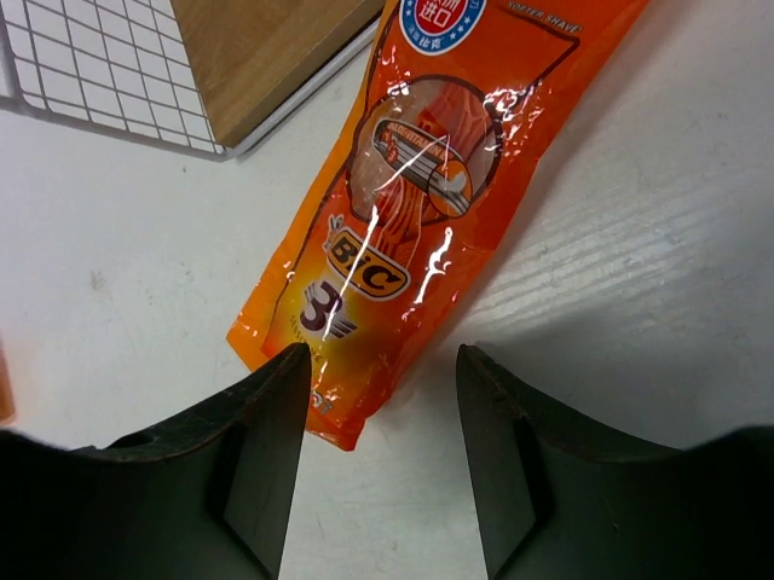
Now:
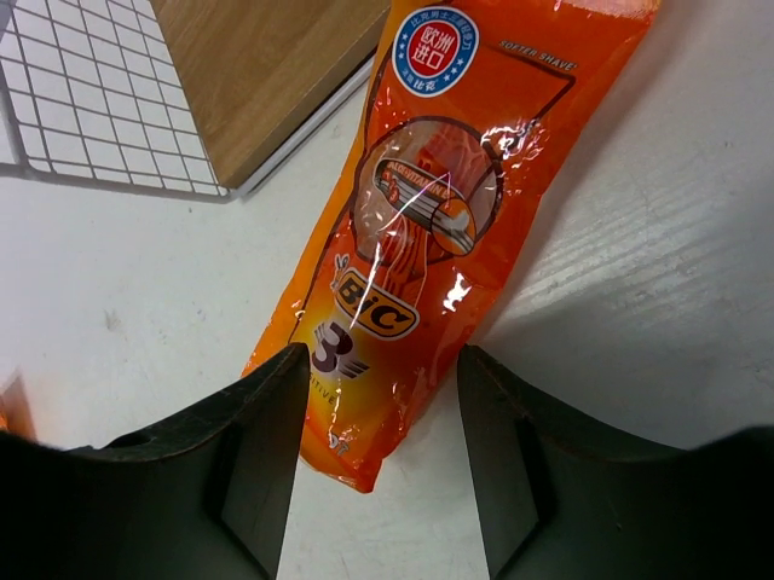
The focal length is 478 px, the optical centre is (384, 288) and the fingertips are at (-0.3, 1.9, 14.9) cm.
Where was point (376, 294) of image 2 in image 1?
[369, 253]
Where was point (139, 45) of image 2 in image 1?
out of view
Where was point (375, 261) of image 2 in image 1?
[370, 221]
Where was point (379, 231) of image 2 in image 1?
[375, 191]
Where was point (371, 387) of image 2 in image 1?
[359, 347]
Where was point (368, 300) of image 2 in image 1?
[360, 259]
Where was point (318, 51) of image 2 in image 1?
[324, 9]
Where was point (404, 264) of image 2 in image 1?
[398, 224]
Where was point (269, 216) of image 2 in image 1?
[264, 176]
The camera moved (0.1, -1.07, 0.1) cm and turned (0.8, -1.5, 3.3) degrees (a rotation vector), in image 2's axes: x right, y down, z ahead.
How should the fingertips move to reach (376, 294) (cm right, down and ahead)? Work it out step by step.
In image 1: (369, 253)
Lens distortion: small
Without the rotation = (369, 253) rotated by (-0.8, 1.5, -3.3) degrees = (380, 260)
Parallax in y = 260 - 294 = -34 px
Pixels from centre = 260 - 288 = -28 px
Depth = (focal length * move down - pixels from centre * move ahead) / parallax = (478 * (-1.07) - (-28) * 0.1) / (-34) = (-511.46 - (-2.8)) / (-34) = -508.66 / (-34) = 15.0 cm
Right of the camera = (x - centre x) * depth / focal length = (376 - 384) * 15.0 / 478 = -0.3 cm
Down from the camera = (y - centre y) * depth / focal length = (294 - 288) * 15.0 / 478 = 0.2 cm
Offset = (right, down, depth) - fingertips = (-0.3, 0.2, 15.0) - (-0.3, 1.9, 14.9) = (0.0, -1.7, 0.1) cm
Is that point where the fingertips would close? maybe
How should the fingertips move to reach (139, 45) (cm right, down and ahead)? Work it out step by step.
In image 1: out of view, so can't triangulate
Depth by eye: about 20.5 cm
Right of the camera: about -10.7 cm
Down from the camera: about -10.6 cm
Offset = (right, down, depth) - fingertips = (-10.7, -10.6, 20.5) - (-0.3, 1.9, 14.9) = (-10.4, -12.5, 5.6) cm
Is that point where the fingertips would close? no
